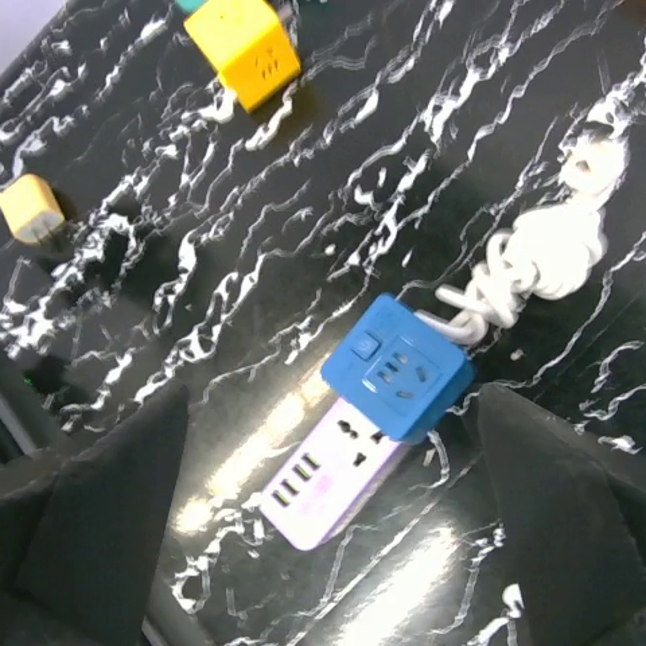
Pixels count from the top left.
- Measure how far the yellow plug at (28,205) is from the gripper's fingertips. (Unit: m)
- 0.423 m.
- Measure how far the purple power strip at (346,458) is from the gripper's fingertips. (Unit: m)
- 0.194 m.
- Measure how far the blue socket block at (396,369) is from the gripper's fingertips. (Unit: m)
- 0.131 m.
